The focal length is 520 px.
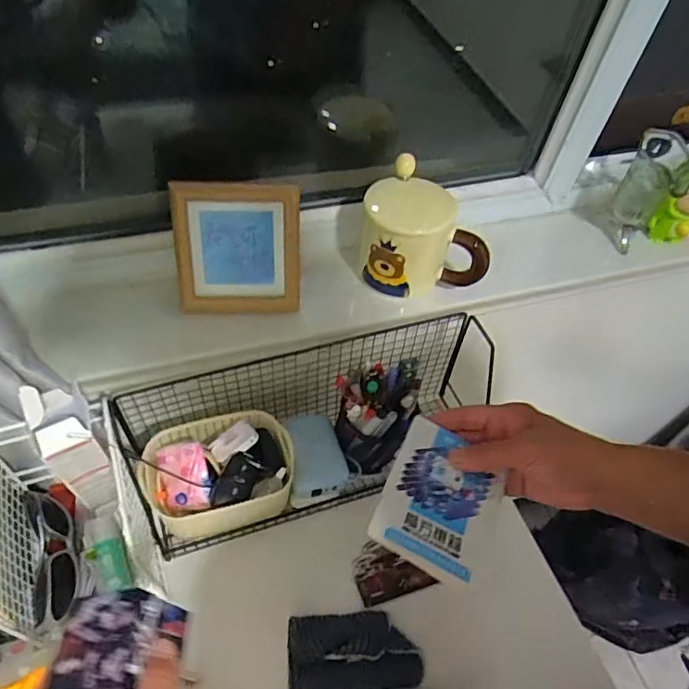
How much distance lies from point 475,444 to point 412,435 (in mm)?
50

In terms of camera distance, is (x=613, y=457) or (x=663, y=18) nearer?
(x=613, y=457)

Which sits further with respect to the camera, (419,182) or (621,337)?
(621,337)

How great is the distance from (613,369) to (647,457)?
893mm

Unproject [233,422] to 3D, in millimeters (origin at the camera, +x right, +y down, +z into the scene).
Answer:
(-127, 90, 587)

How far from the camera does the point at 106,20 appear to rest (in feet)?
3.765

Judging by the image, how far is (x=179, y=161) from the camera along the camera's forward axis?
1.048 m

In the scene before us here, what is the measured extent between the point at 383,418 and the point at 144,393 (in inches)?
9.45

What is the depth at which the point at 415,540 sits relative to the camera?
332mm

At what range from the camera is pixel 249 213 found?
0.517 meters

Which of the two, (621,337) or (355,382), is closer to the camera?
(355,382)

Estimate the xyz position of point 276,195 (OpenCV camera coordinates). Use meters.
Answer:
(-0.064, -0.135, 0.504)

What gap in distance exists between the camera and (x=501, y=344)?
3.699 feet

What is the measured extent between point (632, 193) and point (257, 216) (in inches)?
16.50

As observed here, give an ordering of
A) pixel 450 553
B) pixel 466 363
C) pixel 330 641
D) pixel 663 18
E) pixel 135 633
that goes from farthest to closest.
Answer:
pixel 466 363 → pixel 663 18 → pixel 330 641 → pixel 450 553 → pixel 135 633

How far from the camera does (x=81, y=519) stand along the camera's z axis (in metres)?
0.547

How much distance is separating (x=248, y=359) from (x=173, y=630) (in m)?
0.275

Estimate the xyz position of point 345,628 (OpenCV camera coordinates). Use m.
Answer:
(0.002, 0.292, 0.509)

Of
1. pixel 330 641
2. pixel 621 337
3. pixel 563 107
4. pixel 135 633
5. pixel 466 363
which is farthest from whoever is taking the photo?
pixel 621 337

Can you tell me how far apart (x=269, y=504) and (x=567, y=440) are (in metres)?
0.299

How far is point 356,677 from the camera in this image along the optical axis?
46.8 centimetres

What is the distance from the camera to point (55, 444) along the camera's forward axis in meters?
0.442

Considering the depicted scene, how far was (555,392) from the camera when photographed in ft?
4.010
